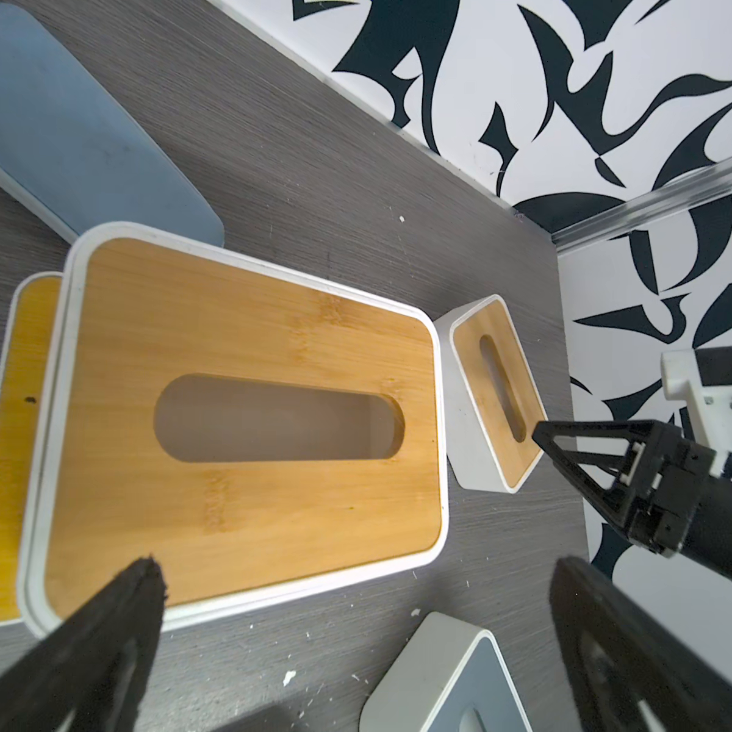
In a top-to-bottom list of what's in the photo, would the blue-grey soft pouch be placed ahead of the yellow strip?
Yes
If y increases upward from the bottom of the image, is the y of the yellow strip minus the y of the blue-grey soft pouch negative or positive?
Negative
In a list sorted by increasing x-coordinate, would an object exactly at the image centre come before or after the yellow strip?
After
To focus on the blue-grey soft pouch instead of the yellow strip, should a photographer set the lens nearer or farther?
Farther
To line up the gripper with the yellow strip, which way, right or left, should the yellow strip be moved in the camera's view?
Right
